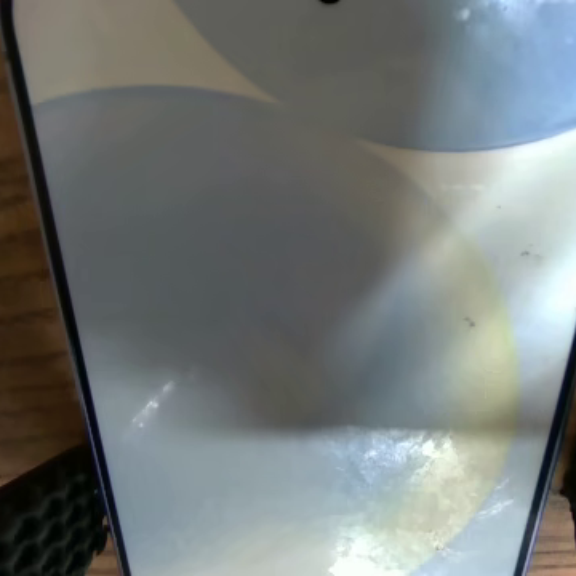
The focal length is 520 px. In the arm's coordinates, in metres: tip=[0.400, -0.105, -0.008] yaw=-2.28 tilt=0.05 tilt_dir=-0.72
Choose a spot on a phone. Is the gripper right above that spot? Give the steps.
Phone: at (330, 168)
Going straight down, the gripper lands at: (317, 473)
Gap right in the image ~ 0.001 m
Gap up in the image ~ 0.057 m
Image right, in the arm's axes = (cos(yaw), sin(yaw)) = (cos(-2.28), sin(-2.28)) = (-0.651, -0.759)
Image up, in the arm's axes = (-sin(yaw), cos(yaw)) = (0.759, -0.651)
Move = gap right * image right + gap up * image up = 0.001 * (-0.651, -0.759) + 0.057 * (0.759, -0.651) = (0.043, -0.038) m
Goal = tip + move = (0.400, -0.105) + (0.043, -0.038) = (0.443, -0.143) m
Length of the move = sqrt(0.043**2 + (-0.038)**2) = 0.057 m
Lined up (within 0.02 m)? 0.057 >= 0.02, so no
